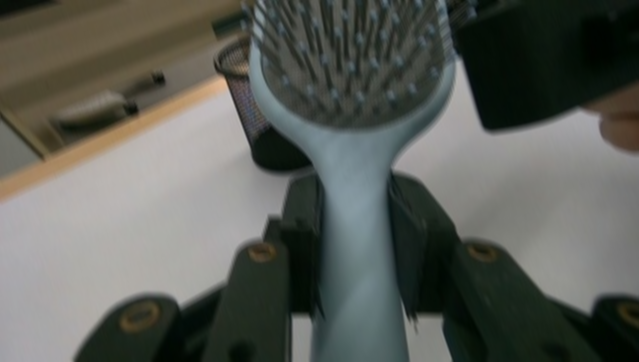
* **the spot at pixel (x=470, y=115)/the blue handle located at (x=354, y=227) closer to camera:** the blue handle located at (x=354, y=227)
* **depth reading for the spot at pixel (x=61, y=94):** 46 inches
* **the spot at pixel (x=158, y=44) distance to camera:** 51 inches
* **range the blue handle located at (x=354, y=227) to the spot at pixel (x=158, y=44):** 58 inches
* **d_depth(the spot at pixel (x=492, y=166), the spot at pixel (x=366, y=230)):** 7 inches
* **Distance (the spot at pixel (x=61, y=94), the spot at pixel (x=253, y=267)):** 58 inches
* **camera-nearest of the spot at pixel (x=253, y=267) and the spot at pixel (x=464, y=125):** the spot at pixel (x=253, y=267)
